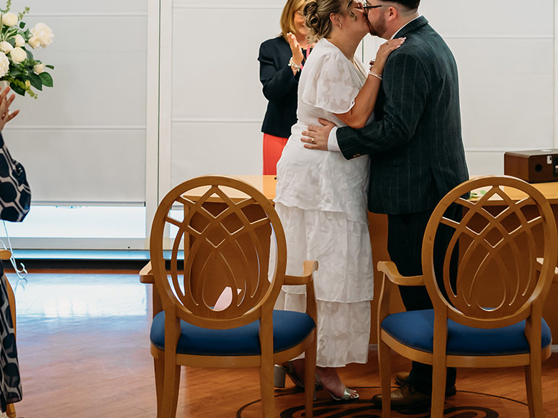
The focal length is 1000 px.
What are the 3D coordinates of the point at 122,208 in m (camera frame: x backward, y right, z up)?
(-7.01, -1.07, 0.01)

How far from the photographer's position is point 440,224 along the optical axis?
363 centimetres

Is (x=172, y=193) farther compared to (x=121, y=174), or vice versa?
(x=121, y=174)

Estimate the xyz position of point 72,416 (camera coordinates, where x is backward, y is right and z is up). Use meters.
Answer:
(-3.97, -0.79, -0.80)

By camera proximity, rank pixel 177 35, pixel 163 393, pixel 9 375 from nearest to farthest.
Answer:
pixel 9 375 → pixel 163 393 → pixel 177 35

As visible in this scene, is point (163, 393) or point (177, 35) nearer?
point (163, 393)

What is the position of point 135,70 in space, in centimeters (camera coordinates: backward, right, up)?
(-683, -96, 94)

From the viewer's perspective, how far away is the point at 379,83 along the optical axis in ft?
12.1

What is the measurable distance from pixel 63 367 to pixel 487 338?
7.18 feet

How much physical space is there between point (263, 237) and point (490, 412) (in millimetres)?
1208

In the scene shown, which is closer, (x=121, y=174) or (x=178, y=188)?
(x=178, y=188)

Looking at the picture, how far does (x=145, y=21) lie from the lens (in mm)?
6784

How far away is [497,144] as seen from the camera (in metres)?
6.69

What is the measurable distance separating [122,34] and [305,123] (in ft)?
10.9

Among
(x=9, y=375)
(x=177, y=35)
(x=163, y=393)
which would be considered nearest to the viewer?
(x=9, y=375)

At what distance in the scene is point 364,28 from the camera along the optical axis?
12.4 ft

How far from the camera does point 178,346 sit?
10.7 feet

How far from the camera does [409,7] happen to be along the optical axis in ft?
12.1

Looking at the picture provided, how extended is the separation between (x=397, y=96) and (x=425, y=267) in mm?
729

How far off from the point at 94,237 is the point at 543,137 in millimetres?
3139

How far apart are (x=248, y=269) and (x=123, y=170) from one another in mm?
3806

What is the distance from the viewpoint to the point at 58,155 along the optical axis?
22.7 feet

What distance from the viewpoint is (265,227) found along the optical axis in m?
4.36
